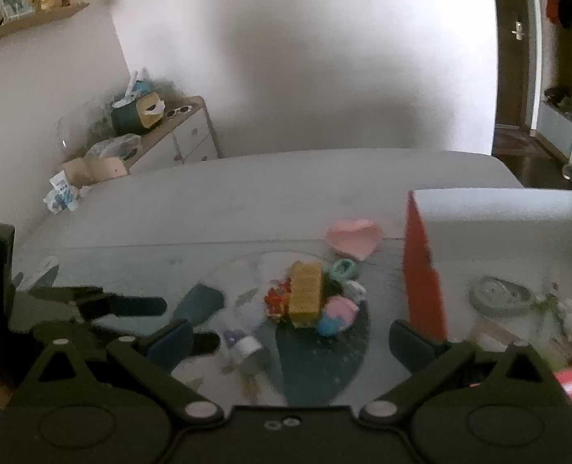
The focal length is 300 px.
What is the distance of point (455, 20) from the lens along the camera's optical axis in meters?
0.760

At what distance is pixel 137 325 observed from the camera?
33.8 centimetres

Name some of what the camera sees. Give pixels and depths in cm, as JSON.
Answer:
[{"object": "red bin", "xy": [424, 271], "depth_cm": 22.7}, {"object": "yellow box", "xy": [306, 294], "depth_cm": 29.8}]

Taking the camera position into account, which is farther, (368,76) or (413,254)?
(368,76)

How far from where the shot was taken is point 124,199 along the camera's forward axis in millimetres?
622

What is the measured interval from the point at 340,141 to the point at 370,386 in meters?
1.070

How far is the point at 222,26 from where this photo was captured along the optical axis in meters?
0.933

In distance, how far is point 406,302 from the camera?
0.295 meters

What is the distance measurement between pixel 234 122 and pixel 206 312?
3.341ft

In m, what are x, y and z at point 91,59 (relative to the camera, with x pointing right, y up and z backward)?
(-0.750, 0.686, -0.854)

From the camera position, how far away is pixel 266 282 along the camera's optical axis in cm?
35.6

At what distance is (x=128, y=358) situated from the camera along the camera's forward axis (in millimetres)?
71

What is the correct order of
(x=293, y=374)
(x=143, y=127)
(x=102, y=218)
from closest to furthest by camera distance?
(x=293, y=374) < (x=102, y=218) < (x=143, y=127)

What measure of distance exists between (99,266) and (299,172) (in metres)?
0.392

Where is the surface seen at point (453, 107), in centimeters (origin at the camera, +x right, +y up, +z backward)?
(64.2, 49.5, -97.5)

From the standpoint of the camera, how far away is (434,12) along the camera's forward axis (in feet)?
2.512

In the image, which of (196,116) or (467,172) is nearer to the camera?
(467,172)

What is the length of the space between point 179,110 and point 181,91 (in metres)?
0.113
